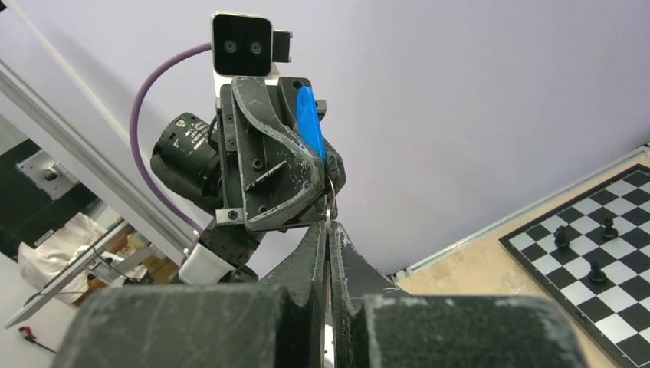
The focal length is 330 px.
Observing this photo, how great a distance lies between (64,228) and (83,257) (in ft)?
2.091

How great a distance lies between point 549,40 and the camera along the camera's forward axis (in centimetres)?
63.4

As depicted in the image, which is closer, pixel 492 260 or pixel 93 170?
pixel 93 170

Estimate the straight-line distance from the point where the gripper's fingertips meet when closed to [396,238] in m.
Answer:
0.700

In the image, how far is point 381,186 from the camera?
75.1 cm

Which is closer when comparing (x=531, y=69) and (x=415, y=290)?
(x=531, y=69)

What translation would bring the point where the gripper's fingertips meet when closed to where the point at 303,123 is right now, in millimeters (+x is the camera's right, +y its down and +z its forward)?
(-12, -58, 16)

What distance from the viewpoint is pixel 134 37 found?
23.88 inches

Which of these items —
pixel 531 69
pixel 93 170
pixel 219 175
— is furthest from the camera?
pixel 531 69

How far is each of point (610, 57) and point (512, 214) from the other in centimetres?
37.4

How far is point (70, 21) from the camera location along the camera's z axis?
23.07 inches

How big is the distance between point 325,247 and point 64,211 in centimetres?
108.3

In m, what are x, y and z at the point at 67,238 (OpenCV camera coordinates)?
(-1.134, 0.212, 1.412)

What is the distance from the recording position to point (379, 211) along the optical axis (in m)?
0.782

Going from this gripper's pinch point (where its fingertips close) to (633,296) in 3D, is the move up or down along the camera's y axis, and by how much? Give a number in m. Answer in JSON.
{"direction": "down", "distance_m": 0.141}

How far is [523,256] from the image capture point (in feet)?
2.146

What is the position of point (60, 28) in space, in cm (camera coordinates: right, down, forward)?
(-48.6, -28.7, 59.1)

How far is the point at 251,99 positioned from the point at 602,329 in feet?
1.996

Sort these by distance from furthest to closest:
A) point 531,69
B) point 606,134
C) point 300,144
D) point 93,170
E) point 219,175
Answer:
point 606,134, point 531,69, point 93,170, point 219,175, point 300,144

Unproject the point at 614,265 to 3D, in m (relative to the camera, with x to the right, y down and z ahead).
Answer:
(0.478, 0.130, 0.555)

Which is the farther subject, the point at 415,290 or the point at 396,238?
the point at 396,238

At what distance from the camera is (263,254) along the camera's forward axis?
31.57 inches

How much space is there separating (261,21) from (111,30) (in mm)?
530

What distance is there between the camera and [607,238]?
59.5 centimetres

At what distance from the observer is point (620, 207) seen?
2.049ft

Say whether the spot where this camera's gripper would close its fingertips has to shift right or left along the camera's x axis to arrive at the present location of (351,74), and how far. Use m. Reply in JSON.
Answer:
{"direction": "right", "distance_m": 0.040}

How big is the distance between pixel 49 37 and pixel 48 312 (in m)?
2.514
